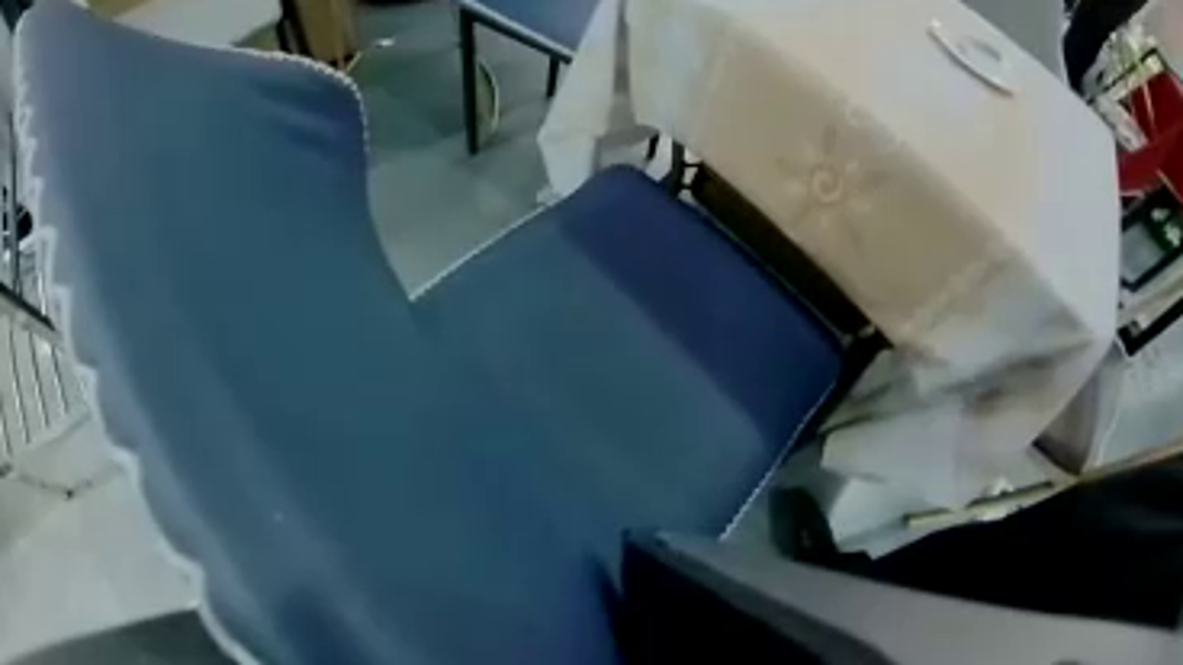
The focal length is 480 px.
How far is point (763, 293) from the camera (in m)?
0.547
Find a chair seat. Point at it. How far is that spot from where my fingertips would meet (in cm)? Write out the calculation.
Where the fingertips would meet: at (584, 527), depth ≈ 11.0 cm
Chair seat: at (660, 364), depth ≈ 48.7 cm
Ahead = object depth - fingertip depth = 48.7 - 11.0 = 37.7 cm
Right of the fingertips ≈ 10.3 cm
Down from the fingertips ≈ 0.8 cm
Distance = √(ahead² + right² + down²) = √(37.7² + 10.3² + 0.8²) = 39.1 cm
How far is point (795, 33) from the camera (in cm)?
42.7
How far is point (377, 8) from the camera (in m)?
1.470
